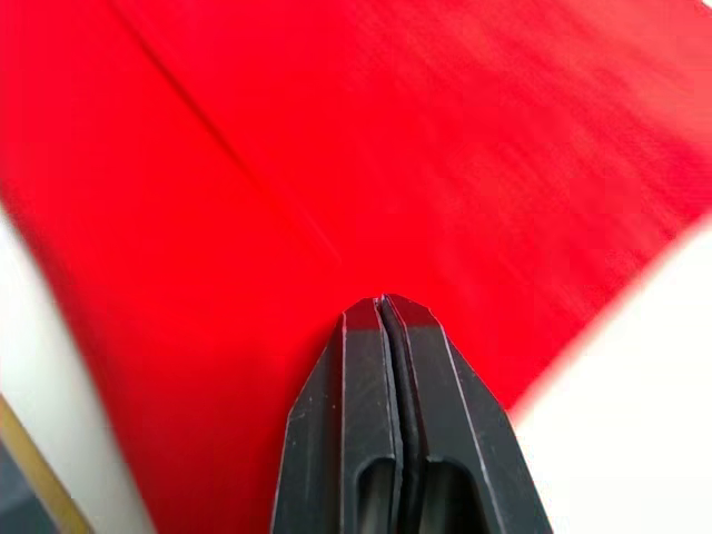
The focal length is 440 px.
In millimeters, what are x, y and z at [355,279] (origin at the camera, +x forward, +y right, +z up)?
(102, -1, -4)

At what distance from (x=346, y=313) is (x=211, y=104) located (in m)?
0.074

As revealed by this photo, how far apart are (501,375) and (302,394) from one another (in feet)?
0.173

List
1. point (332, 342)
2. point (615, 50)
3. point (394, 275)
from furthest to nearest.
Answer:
point (615, 50) > point (394, 275) > point (332, 342)

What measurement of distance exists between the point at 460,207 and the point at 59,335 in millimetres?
98

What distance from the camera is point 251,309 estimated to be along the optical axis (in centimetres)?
9.7

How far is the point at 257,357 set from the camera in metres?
0.092

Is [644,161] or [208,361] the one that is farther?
[644,161]

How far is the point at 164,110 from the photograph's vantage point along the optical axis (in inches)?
4.59

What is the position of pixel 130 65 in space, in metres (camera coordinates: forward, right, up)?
(0.122, -0.064, 0.056)

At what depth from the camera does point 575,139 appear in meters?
0.131

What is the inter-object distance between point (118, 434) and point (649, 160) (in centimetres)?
15.8

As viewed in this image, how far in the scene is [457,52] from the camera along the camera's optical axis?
0.138 meters

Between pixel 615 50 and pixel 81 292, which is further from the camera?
pixel 615 50

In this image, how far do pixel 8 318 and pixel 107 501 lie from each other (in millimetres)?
46

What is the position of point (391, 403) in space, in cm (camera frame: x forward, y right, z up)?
(6.3, 0.5, -2.0)

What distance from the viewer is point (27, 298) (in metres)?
0.096

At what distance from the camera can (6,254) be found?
0.099 m

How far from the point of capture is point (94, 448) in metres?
0.085

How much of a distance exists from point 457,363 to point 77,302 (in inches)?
3.24

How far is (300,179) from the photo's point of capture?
0.111 meters

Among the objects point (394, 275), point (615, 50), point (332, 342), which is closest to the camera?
point (332, 342)
